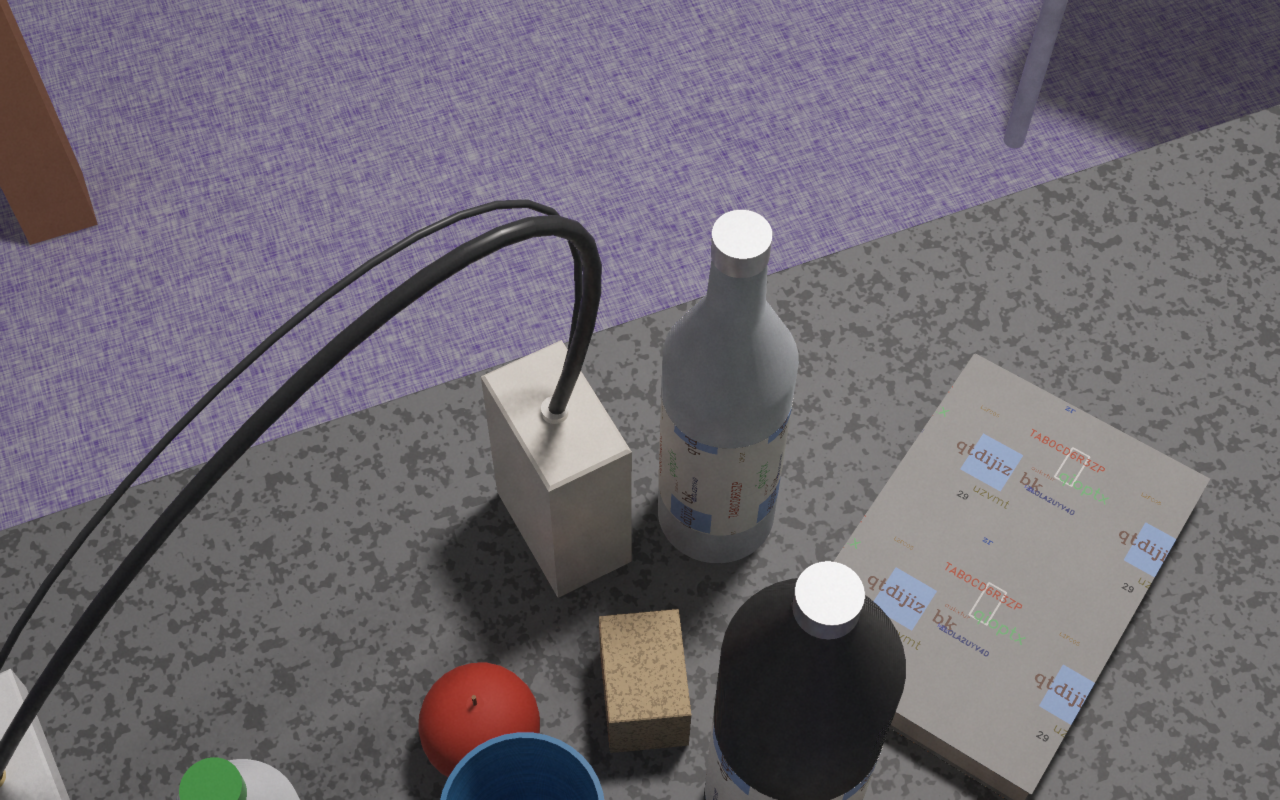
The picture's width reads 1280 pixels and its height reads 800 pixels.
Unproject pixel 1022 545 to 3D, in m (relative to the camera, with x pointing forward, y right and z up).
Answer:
(1.069, 0.239, -0.091)

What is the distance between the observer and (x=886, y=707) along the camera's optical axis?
793mm

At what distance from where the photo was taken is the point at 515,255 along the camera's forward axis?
2.205 metres

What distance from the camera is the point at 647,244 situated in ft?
7.268

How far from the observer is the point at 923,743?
103.0 cm

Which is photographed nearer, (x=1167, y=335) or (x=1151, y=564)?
(x=1151, y=564)

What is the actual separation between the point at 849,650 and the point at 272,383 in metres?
1.455

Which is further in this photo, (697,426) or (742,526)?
(742,526)

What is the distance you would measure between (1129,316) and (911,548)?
26.0cm

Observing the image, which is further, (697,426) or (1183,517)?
(1183,517)

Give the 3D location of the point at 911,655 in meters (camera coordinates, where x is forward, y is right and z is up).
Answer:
(1.031, 0.163, -0.154)

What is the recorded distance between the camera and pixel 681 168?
2280 mm

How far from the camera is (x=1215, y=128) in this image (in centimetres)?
127.9

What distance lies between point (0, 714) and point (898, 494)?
55.9 centimetres

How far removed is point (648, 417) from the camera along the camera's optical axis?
45.20 inches

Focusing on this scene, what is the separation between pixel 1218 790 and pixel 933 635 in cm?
19.0

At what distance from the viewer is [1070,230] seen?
1230 mm
